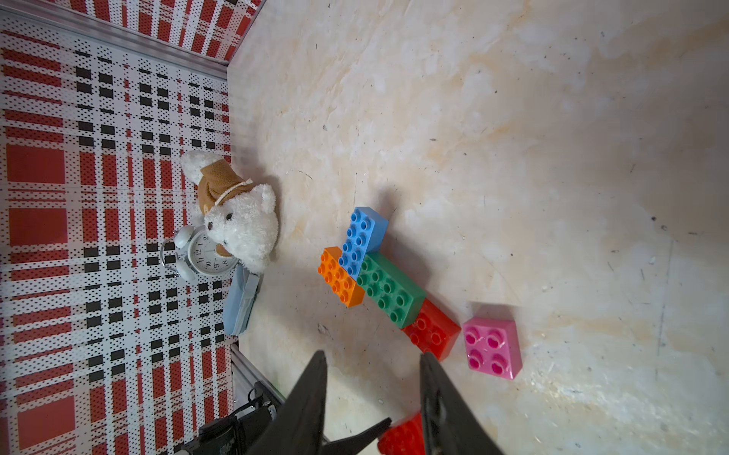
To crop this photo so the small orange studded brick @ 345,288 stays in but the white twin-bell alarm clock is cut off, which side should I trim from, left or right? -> left
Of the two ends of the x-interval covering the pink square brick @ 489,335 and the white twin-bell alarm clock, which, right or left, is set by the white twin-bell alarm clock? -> left
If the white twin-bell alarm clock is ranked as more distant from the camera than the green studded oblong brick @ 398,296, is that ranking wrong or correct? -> correct
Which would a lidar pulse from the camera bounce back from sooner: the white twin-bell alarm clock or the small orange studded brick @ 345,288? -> the small orange studded brick
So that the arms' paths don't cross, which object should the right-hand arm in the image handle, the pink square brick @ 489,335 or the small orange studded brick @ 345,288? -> the pink square brick
